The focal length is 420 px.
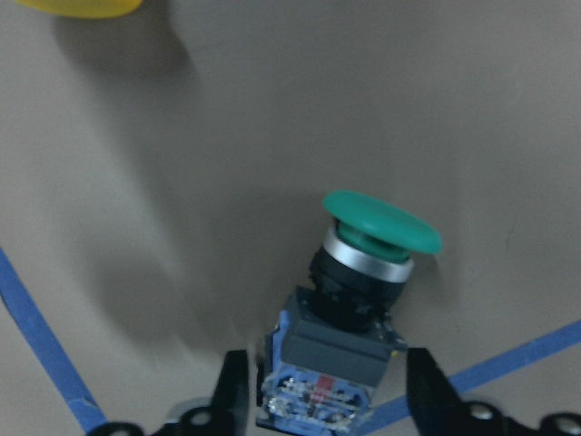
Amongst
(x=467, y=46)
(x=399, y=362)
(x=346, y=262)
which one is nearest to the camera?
(x=346, y=262)

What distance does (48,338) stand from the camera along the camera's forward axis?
0.155m

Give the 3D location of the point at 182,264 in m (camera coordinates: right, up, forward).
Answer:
(-0.040, -0.016, 0.153)

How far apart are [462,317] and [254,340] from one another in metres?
0.083

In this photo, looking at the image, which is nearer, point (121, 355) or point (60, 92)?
point (60, 92)

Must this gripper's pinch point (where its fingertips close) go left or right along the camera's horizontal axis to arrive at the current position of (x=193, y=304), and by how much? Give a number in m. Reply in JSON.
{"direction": "left", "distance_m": 0.049}

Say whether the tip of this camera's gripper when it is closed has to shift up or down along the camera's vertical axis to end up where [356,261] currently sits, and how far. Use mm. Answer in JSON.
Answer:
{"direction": "up", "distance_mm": 45}

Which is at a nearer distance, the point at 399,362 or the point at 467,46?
the point at 467,46

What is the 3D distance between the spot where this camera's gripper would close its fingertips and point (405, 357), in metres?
0.034

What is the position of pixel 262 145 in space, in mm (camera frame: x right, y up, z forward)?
(-10, 26, 147)

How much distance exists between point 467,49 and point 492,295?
0.306 ft

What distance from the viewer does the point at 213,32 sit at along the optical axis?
0.138m

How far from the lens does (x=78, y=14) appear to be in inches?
4.82

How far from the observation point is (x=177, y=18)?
0.136 metres

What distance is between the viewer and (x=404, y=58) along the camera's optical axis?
0.144 metres

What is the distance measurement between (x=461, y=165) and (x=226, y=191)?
0.086 m

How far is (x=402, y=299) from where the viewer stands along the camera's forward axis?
0.536 feet

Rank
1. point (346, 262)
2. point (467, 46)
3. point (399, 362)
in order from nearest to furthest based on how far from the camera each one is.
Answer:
point (346, 262), point (467, 46), point (399, 362)

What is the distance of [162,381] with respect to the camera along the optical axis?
162mm

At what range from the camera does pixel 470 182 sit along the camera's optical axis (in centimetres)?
15.6

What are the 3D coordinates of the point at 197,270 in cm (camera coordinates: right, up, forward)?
(-3.5, -1.8, 15.4)

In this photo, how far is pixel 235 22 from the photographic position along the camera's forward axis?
138 millimetres

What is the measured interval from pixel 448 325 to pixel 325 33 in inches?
4.70

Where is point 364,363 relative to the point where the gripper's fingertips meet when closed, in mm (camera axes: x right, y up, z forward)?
(10, 12, -29)

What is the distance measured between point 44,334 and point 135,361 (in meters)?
0.034

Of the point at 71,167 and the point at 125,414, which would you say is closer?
the point at 71,167

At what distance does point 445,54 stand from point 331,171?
0.056 metres
